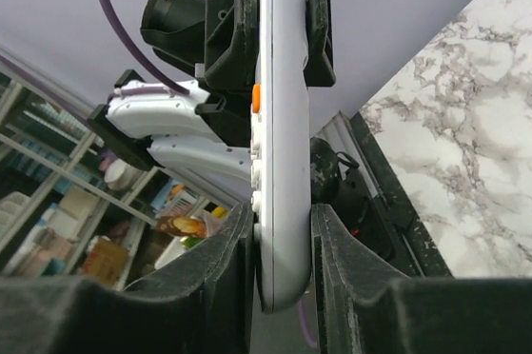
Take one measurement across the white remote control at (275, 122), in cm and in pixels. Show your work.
Physical size ≈ 2.1 cm
Edges: (251, 123), (308, 122)
Size in pixels = √((308 - 251)² + (123 - 122)²) = 57 px
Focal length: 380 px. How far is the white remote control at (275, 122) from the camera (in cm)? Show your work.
Depth = focal length · physical size / size in pixels = 380 · 2.1 / 57 = 14.0 cm
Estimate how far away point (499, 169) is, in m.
0.391
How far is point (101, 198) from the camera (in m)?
2.429
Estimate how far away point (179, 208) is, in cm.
241.8
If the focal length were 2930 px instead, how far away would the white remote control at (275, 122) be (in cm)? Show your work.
Depth = focal length · physical size / size in pixels = 2930 · 2.1 / 57 = 107.9 cm
